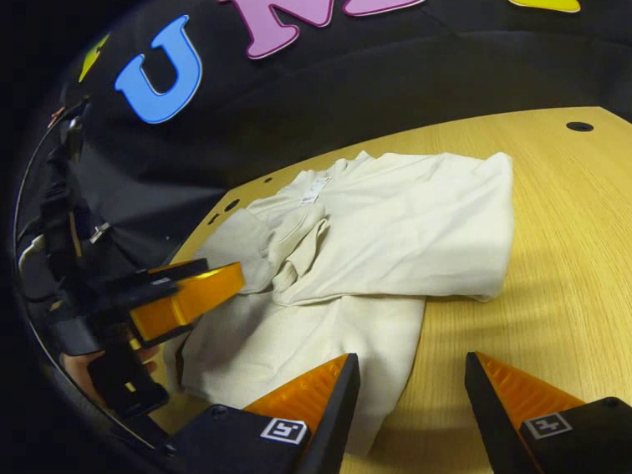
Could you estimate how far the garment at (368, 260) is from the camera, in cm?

25.8

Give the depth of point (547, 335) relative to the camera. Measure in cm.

12.2

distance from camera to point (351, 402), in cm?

11.4

